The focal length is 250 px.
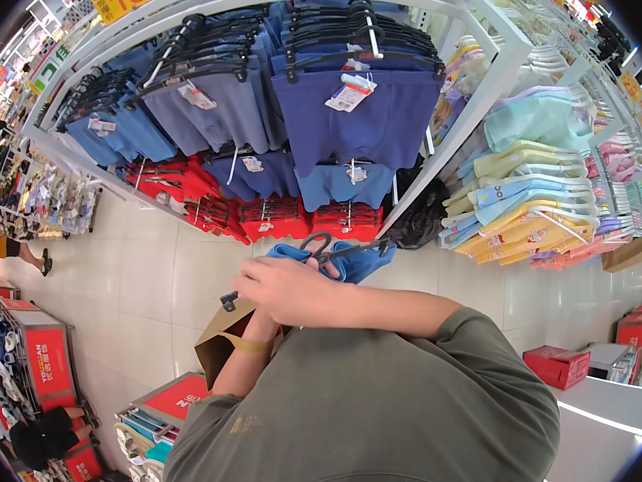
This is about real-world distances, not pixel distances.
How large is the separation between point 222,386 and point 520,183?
0.847 metres

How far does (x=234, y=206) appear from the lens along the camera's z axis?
3.835 feet

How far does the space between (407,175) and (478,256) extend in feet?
2.133

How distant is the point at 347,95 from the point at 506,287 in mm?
1690

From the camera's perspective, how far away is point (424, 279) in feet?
4.762

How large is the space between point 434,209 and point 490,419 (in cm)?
112.0

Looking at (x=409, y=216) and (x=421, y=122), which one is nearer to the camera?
(x=421, y=122)

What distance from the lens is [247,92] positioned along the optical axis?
0.402m

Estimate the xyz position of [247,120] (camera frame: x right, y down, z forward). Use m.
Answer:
(-0.164, -0.271, 0.490)

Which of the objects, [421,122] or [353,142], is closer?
[421,122]

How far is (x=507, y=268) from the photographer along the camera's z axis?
53.42 inches

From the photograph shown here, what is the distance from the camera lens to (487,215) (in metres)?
0.644

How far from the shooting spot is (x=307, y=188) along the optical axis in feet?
2.783

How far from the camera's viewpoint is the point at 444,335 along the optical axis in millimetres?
291

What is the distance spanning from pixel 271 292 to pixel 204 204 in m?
1.088

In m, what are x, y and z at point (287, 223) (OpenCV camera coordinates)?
(-0.157, -0.080, 1.153)

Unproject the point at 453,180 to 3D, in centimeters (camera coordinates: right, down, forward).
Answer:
(75.1, -34.2, 122.0)

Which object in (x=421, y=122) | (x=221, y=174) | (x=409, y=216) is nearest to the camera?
(x=421, y=122)

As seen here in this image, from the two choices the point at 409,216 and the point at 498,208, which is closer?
the point at 498,208

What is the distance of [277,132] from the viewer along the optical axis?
57.8 centimetres

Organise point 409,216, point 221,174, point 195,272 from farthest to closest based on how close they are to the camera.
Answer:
point 195,272 > point 409,216 > point 221,174

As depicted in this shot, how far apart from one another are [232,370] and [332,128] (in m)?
0.509

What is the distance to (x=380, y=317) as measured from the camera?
0.964ft
